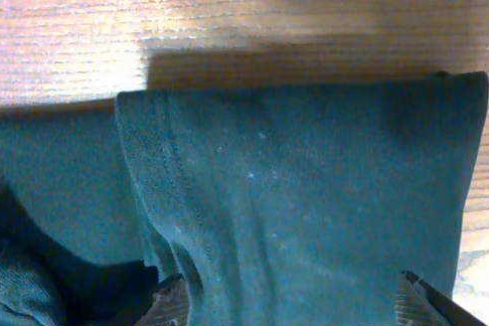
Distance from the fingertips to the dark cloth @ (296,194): six centimetres.
